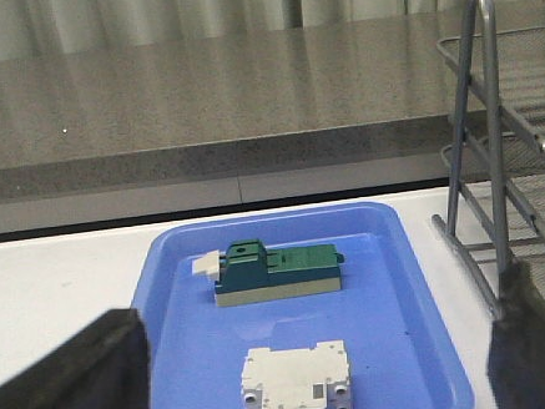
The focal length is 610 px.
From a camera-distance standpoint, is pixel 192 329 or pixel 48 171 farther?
pixel 48 171

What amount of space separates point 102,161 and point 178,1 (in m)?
0.68

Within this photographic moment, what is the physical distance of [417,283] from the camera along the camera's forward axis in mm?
522

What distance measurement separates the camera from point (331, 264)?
566 mm

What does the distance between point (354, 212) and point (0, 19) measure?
95.9cm

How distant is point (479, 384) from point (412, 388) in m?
0.05

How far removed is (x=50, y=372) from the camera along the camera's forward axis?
8.9 centimetres

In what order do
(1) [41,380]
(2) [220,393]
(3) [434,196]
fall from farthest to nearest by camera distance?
(3) [434,196] > (2) [220,393] > (1) [41,380]

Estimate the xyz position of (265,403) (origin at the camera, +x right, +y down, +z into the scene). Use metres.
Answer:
(-0.005, 0.133, 0.412)

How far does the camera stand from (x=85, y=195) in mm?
751

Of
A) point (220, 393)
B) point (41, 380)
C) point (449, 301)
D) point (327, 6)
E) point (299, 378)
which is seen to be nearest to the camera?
point (41, 380)

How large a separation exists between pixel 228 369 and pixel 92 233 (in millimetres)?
328

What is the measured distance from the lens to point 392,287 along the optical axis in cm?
56.7

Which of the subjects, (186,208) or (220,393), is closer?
(220,393)

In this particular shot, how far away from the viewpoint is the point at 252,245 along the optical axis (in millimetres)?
583

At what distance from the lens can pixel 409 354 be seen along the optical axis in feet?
1.59

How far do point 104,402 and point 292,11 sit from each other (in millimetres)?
1259

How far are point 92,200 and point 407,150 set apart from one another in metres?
0.38

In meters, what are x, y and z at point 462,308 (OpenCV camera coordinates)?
(0.167, 0.092, 0.531)

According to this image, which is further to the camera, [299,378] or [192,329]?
[192,329]

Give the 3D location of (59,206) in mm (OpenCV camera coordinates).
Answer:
(-254, 2, 759)

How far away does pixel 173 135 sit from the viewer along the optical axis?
2.481 feet

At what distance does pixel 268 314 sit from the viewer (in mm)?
560
